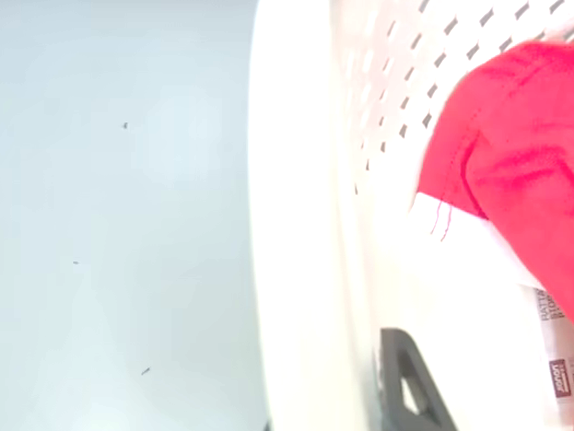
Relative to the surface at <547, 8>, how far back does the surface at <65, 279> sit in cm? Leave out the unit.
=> 5
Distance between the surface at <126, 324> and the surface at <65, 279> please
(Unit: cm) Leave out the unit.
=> 3
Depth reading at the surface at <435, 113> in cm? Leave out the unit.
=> 20
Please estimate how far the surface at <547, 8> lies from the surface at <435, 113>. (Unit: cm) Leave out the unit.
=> 5
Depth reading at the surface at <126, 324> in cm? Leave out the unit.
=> 22
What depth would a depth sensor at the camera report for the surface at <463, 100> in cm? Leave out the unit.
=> 20
